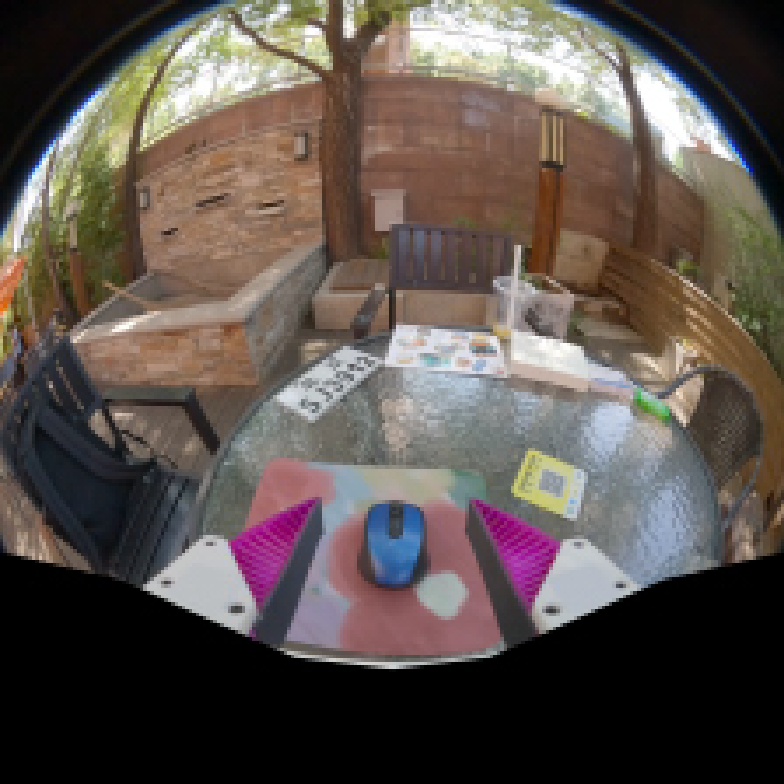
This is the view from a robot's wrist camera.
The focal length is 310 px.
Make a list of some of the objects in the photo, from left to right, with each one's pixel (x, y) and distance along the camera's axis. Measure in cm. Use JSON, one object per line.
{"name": "colorful mouse pad", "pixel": [337, 610], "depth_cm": 21.2}
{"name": "blue computer mouse", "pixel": [393, 551], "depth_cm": 23.3}
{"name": "black outdoor chair", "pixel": [421, 257], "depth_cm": 110.3}
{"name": "sticker sheet", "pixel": [456, 351], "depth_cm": 54.6}
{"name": "clear plastic cup", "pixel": [502, 288], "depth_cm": 52.9}
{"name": "wooden lamp post", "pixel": [540, 243], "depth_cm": 185.0}
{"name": "yellow QR code card", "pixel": [547, 481], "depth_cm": 32.4}

